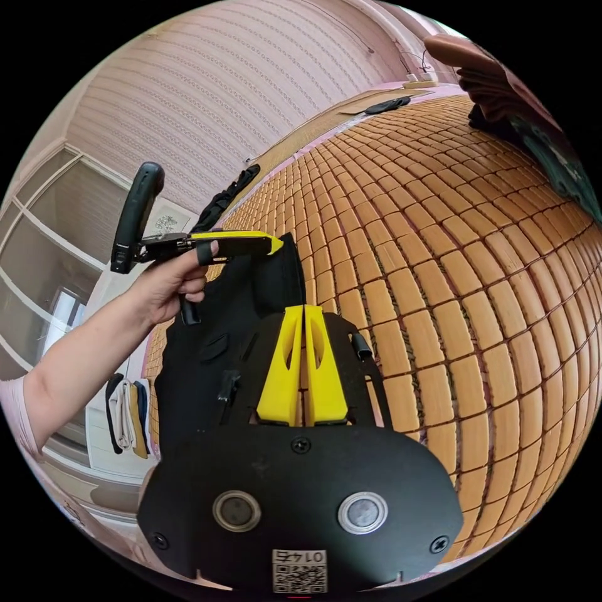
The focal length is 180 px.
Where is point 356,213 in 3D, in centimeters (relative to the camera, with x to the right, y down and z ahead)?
(7.6, -13.1, 21.8)

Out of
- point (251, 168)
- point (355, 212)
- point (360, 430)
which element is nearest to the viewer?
point (360, 430)

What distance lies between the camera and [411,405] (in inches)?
4.07

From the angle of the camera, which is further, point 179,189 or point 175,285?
point 179,189

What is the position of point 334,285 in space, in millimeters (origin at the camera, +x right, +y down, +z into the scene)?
(36, -25, 195)

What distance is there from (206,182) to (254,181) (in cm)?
118.4

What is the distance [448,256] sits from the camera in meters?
0.123

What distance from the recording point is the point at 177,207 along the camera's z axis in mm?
1524

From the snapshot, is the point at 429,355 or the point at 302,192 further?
the point at 302,192

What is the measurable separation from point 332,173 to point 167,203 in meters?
2.138

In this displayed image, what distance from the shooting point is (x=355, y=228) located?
0.682 ft

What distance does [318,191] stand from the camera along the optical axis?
0.303m

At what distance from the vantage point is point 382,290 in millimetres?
154

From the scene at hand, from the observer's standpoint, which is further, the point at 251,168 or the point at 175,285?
the point at 251,168

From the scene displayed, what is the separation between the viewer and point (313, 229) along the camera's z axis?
0.859 feet

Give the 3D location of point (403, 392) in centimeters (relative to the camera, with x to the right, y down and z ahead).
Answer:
(7.6, 6.4, 11.0)

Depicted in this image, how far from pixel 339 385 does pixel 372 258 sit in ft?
0.488

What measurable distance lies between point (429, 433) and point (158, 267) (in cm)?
30.1

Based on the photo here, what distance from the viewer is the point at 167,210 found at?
141.2 centimetres

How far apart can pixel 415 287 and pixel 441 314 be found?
33mm

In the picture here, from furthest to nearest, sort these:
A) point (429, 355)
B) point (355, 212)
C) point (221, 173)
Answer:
point (221, 173), point (355, 212), point (429, 355)

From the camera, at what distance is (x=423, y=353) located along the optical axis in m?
0.112
